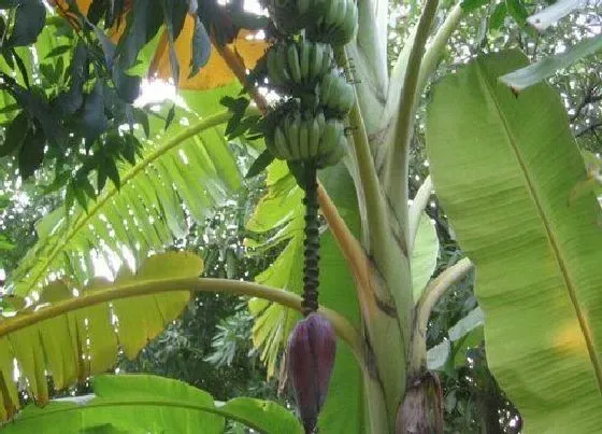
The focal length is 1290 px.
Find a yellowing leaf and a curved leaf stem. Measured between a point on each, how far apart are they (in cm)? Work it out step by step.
Yellowing leaf: pixel (214, 63), depth: about 442.3 cm
Curved leaf stem: pixel (428, 308), depth: about 423.2 cm
Offset across the image: about 109.3 cm
Depth offset = 442.3 - 423.2 = 19.1 cm
Straight-line distance = sqrt(offset across the image^2 + depth offset^2) = sqrt(109.3^2 + 19.1^2) = 111.0 cm
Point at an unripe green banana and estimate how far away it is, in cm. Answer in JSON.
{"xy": [295, 138], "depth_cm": 314.2}
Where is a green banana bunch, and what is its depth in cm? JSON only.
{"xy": [307, 138], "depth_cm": 313.2}
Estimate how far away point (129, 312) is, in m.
4.54
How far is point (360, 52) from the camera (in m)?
4.52
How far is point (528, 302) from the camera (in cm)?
410.8
